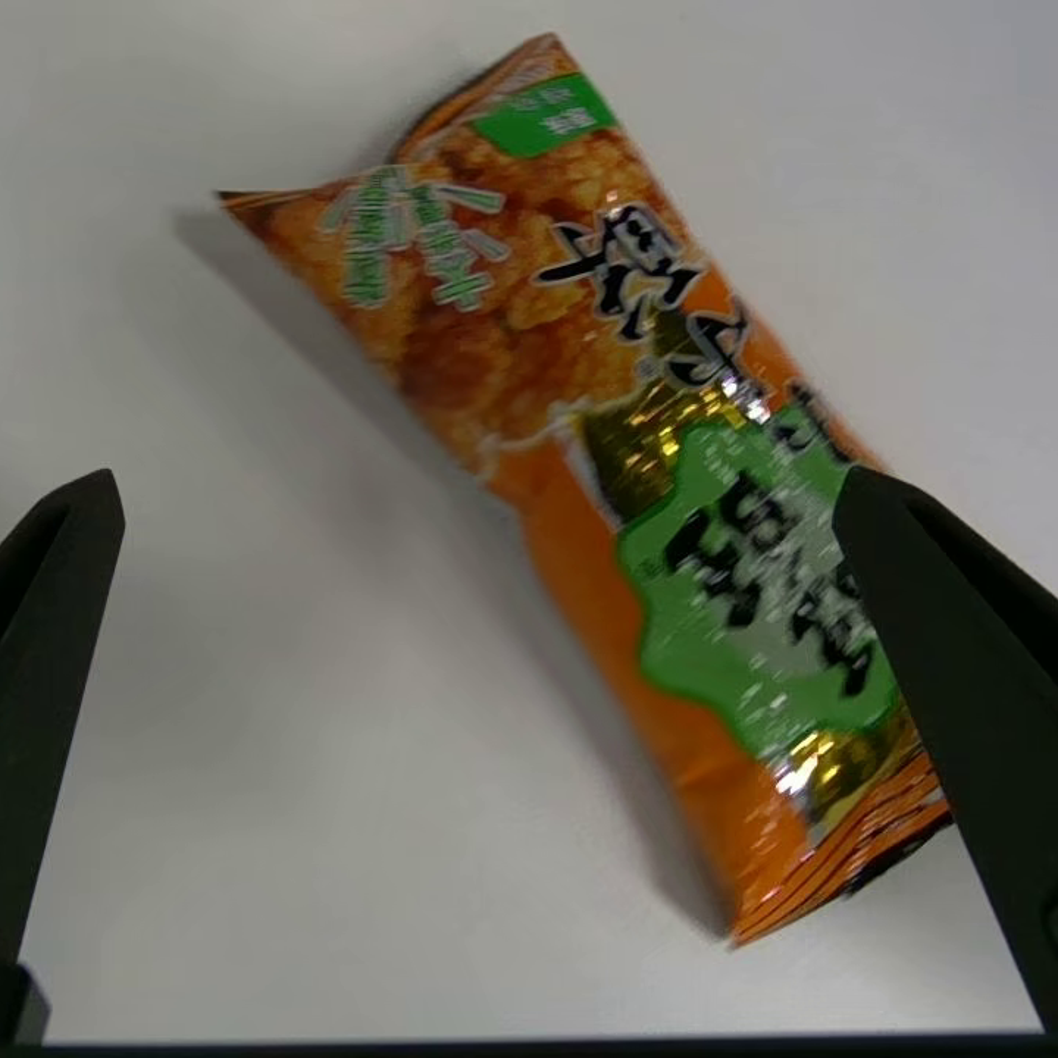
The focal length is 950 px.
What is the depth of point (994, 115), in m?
0.286
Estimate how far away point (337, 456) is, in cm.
24.1
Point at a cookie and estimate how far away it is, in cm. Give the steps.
Pixel: (642, 440)
Edge pixels: (404, 132), (910, 852)
Apparent span = √((910 - 404)² + (852 - 132)²) = 880 px
Real span ≈ 20.0 cm
Depth = focal length × real span / apparent span = 950 × 20.0 / 880 = 21.6 cm
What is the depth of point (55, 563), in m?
0.100
